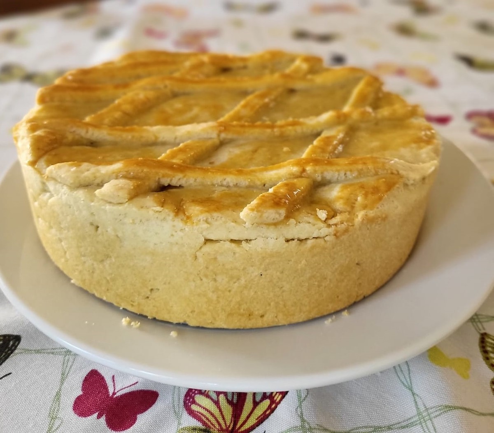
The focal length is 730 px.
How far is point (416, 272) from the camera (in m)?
0.372
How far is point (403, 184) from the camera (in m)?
0.360
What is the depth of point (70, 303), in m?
0.350
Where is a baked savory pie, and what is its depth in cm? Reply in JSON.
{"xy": [227, 185], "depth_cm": 34.4}
